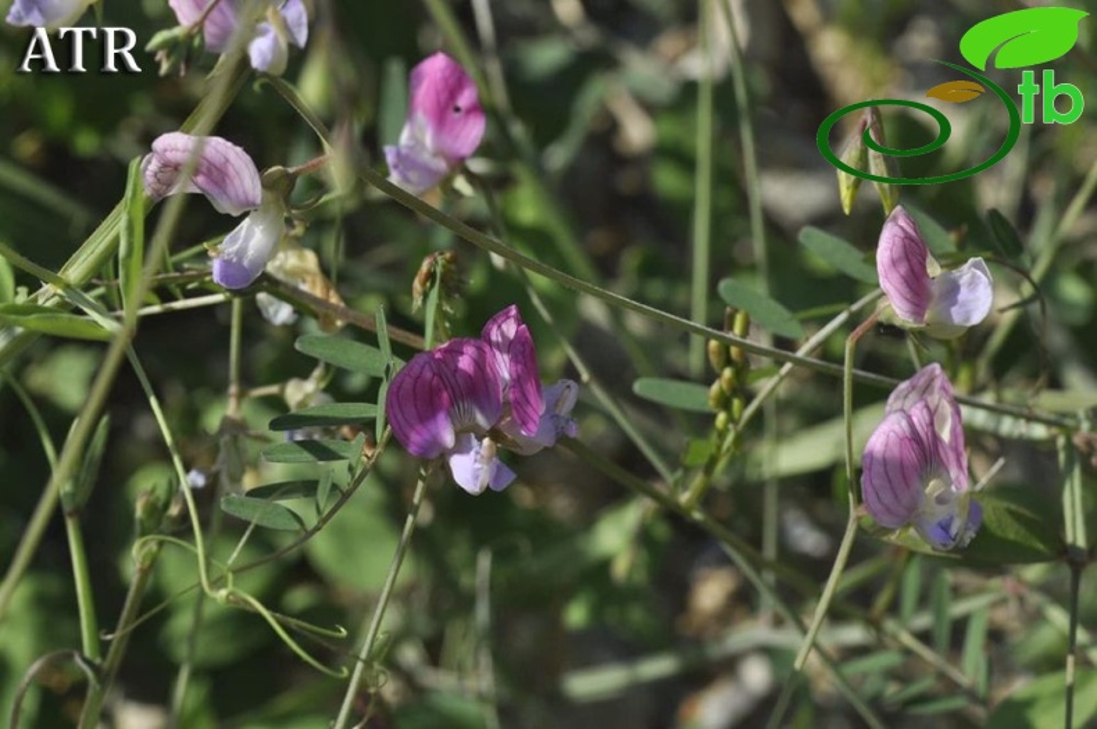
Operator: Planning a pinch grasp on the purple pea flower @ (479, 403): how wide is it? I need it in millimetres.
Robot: around 22 millimetres
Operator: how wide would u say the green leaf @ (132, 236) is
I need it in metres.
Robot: around 0.003 metres
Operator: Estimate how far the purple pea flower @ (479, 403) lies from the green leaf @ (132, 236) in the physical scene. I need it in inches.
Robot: around 1.8 inches
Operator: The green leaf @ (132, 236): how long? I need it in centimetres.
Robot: around 1.8 centimetres
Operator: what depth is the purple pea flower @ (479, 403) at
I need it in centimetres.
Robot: around 28.3 centimetres
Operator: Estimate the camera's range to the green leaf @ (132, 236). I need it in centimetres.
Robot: around 27.6 centimetres
